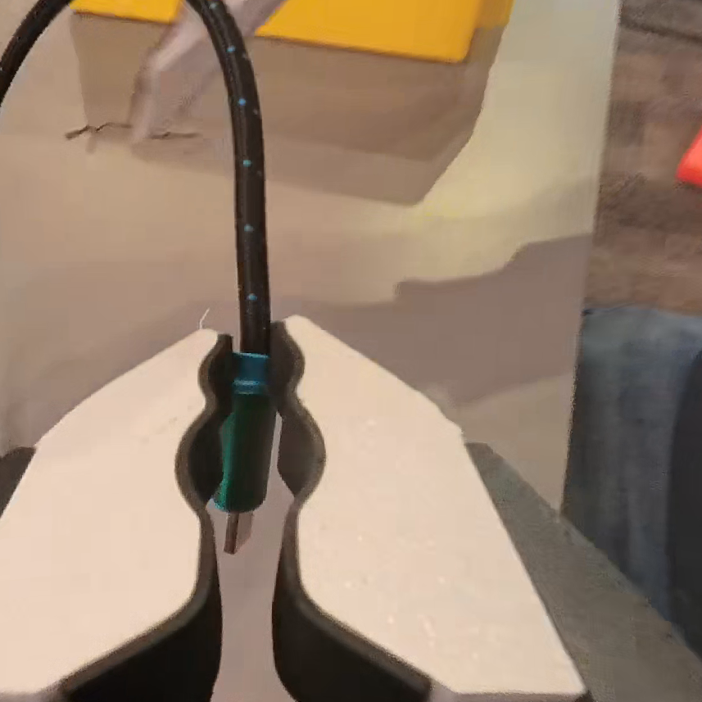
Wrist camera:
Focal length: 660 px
How far off is the point at 19,581 from whoever took this picture? Round it. approx. 7 cm
Which is farther from the spot the photo was taken from, the point at 379,600 or the point at 207,333? the point at 207,333
What's the distance from my viewpoint to the point at 350,541? Round it. approx. 8 cm
how far away is the point at 668,79 from the camera in this shot
Round it. approx. 167 cm
